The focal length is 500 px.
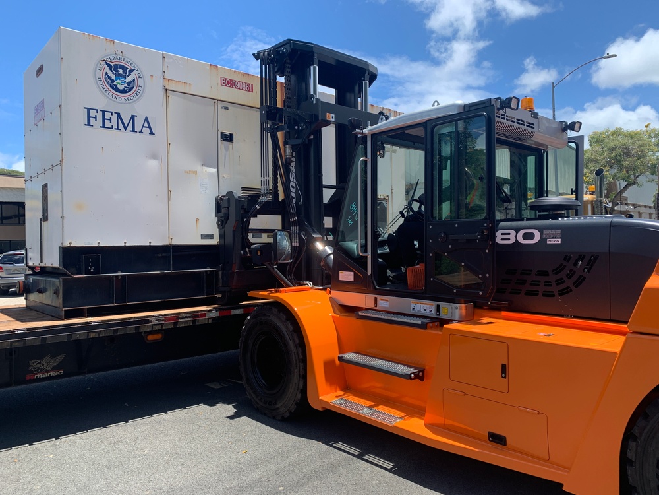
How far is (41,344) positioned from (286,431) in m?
2.49

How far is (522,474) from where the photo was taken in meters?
3.96

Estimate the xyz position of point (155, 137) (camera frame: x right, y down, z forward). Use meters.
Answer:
(-2.10, -1.33, 6.11)

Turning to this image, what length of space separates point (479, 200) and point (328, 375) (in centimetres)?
216

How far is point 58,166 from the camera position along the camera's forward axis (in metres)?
5.54

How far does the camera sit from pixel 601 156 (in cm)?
3178

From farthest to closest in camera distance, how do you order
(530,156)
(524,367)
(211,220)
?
1. (211,220)
2. (530,156)
3. (524,367)

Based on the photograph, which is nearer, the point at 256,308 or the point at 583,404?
the point at 583,404

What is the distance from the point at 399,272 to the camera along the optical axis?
474 centimetres

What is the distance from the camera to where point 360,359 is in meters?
4.47

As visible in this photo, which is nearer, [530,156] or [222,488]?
[222,488]

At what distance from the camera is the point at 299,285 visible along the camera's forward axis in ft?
19.9

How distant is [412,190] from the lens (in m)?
4.71

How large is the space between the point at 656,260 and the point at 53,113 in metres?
5.93

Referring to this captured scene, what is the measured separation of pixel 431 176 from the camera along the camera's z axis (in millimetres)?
4062

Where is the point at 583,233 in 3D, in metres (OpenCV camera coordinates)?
(1.72, -0.09, 3.40)

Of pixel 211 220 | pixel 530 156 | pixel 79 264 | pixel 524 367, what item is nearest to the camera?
pixel 524 367

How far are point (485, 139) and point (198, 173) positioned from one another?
3.96 m

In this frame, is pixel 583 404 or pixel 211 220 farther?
pixel 211 220

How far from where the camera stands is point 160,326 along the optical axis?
5438 millimetres

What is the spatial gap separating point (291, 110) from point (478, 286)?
11.1ft

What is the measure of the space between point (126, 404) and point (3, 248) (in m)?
28.9

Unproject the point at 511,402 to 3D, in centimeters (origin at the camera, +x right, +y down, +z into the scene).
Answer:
(119, 101, 329)
